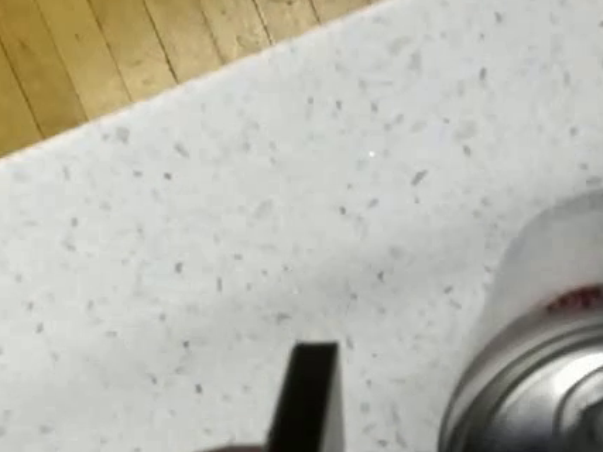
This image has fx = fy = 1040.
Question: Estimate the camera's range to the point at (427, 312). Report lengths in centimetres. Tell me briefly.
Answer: Roughly 24 centimeters.

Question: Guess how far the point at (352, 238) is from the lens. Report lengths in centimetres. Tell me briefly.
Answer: 24 centimeters from the camera.

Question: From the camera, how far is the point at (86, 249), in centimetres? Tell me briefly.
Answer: Maybe 26 centimeters.

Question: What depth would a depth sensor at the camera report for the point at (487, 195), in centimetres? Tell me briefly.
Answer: Depth: 23 centimeters.

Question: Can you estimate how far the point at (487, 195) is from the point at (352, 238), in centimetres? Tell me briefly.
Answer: roughly 3 centimeters

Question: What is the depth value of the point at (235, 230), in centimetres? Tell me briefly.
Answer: It's roughly 25 centimeters from the lens.

